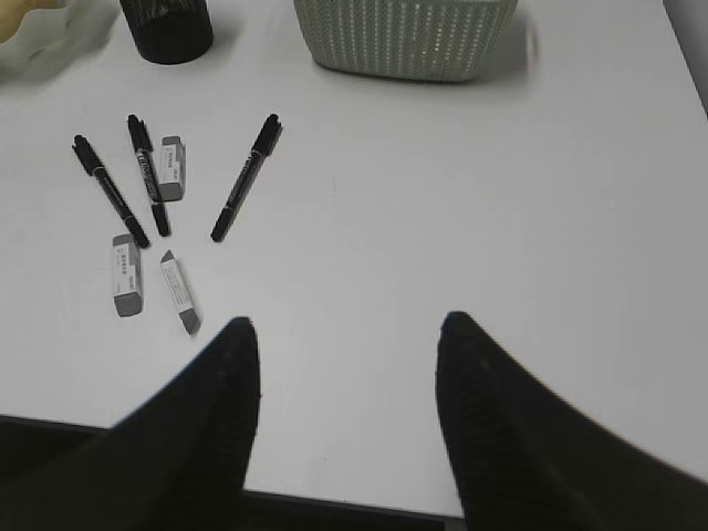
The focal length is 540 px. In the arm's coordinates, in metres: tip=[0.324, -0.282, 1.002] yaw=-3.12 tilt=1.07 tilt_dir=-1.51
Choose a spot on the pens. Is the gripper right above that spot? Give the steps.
Pens: pixel (247, 176)
Spot straight below the gripper: (372, 529)
Error right in the picture: about -0.088 m
Error up in the picture: about 0.247 m
Picture right, in the arm's axes = (cos(yaw), sin(yaw)) = (cos(-3.12), sin(-3.12)) = (-1.000, -0.022)
Picture up, in the arm's axes = (-sin(yaw), cos(yaw)) = (0.022, -1.000)
Move = error right * picture right + error up * picture up = -0.088 * (-1.000, -0.022) + 0.247 * (0.022, -1.000) = (0.093, -0.245) m
Goal = tip + move = (0.324, -0.282) + (0.093, -0.245) = (0.417, -0.527) m
Length of the move = sqrt(0.093^2 + (-0.245)^2) = 0.262 m
Lined up (within 0.02 m)? 0.262 >= 0.02, so no
